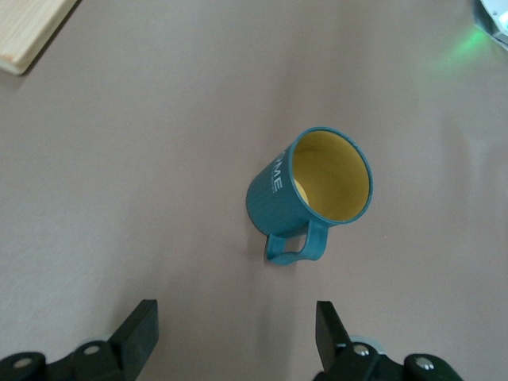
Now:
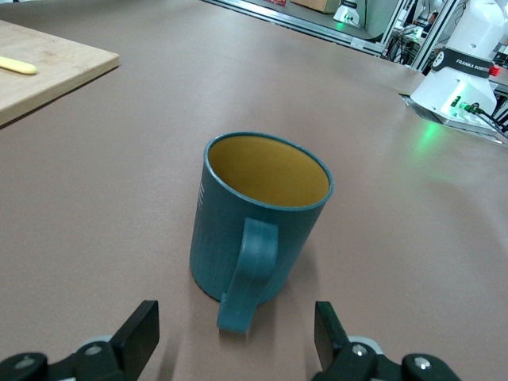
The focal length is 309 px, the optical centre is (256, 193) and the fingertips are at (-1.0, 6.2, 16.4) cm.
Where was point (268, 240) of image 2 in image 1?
[322, 241]
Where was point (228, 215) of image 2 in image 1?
[296, 212]
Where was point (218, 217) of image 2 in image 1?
[288, 209]
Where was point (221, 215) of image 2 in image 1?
[290, 210]
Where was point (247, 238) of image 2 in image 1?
[309, 239]
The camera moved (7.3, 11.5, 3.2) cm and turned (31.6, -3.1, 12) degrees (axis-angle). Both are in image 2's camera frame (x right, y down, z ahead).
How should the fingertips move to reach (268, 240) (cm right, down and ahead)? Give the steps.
Same point in image 1: (322, 241)
Lens distortion: small
Corrected for the turn = (322, 241) rotated by (-31.6, 3.1, -12) degrees = (394, 433)
Disparity in y = 433 - 240 = 193 px
Pixels from centre = 433 - 193 = 240 px
Depth = (focal length * move down - pixels from centre * move ahead) / disparity = (309 * 11.5 - 240 * 3.2) / 193 = (3553.5 - 768) / 193 = 2785.5 / 193 = 14.4 cm
Right of the camera = (x - centre x) * depth / focal length = (268 - 256) * 14.4 / 309 = 0.6 cm
Down from the camera = (y - centre y) * depth / focal length = (240 - 193) * 14.4 / 309 = 2.2 cm
Offset = (right, down, depth) - fingertips = (0.6, 2.2, 14.4) - (-1.0, 6.2, 16.4) = (1.6, -4.0, -2.0) cm
Between the fingers? no
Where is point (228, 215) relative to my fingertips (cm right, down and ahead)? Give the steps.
Same point in image 1: (296, 212)
Lens distortion: small
Corrected for the turn = (296, 212) rotated by (-31.6, 3.1, -12) degrees = (348, 396)
Disparity in y = 396 - 215 = 181 px
Pixels from centre = 396 - 193 = 203 px
Depth = (focal length * move down - pixels from centre * move ahead) / disparity = (309 * 11.5 - 203 * 3.2) / 181 = (3553.5 - 649.6) / 181 = 2903.9 / 181 = 16.0 cm
Right of the camera = (x - centre x) * depth / focal length = (228 - 256) * 16.0 / 309 = -1.4 cm
Down from the camera = (y - centre y) * depth / focal length = (215 - 193) * 16.0 / 309 = 1.1 cm
Offset = (right, down, depth) - fingertips = (-1.4, 1.1, 16.0) - (-1.0, 6.2, 16.4) = (-0.4, -5.1, -0.4) cm
Between the fingers? no
